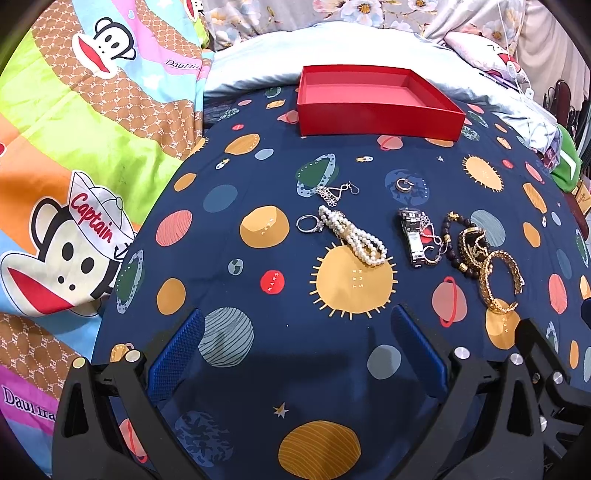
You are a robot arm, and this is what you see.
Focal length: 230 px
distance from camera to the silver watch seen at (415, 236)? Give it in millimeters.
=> 170
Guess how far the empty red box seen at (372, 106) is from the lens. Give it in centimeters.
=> 23.7
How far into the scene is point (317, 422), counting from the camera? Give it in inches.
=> 4.5
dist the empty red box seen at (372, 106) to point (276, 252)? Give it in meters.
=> 0.214
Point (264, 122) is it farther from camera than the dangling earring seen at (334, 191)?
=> yes
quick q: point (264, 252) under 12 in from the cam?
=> yes
